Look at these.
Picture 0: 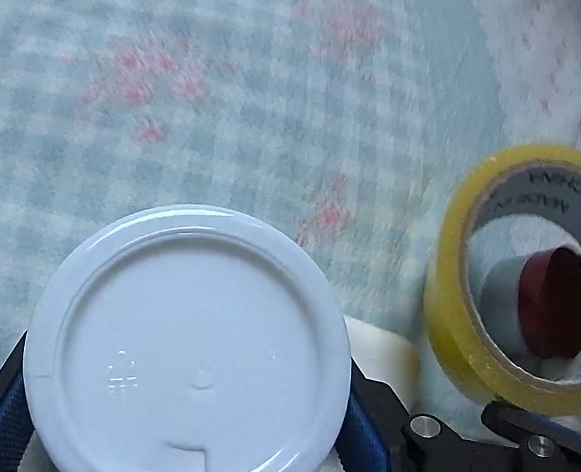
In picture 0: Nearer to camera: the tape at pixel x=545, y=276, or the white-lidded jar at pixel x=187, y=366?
white-lidded jar
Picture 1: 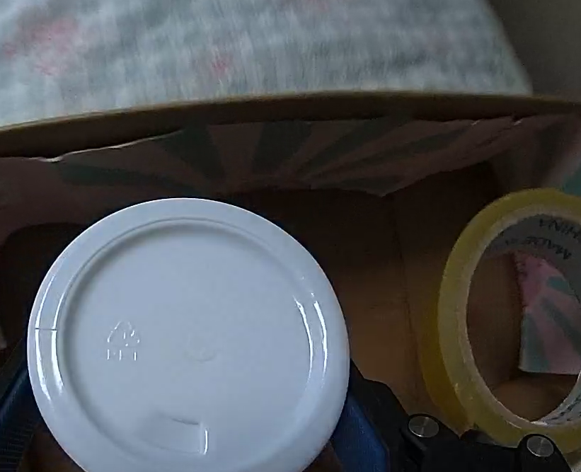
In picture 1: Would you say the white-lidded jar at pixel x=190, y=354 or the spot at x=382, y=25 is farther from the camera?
spot at x=382, y=25
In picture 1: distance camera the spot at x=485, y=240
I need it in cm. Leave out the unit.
14.5
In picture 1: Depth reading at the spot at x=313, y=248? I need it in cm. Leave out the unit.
22.5
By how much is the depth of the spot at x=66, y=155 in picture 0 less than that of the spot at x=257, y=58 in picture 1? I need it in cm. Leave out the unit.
9.3
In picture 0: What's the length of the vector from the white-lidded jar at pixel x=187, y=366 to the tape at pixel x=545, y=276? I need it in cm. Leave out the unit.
16.3
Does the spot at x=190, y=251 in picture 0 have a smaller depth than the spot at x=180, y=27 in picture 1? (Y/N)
Y
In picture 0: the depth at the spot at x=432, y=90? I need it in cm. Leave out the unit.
21.7
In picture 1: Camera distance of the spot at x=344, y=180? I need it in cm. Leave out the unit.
21.0
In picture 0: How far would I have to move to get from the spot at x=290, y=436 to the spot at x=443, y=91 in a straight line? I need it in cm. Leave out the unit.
19.9
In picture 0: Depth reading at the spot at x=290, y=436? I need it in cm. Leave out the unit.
8.5
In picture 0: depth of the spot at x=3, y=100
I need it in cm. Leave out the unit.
13.4
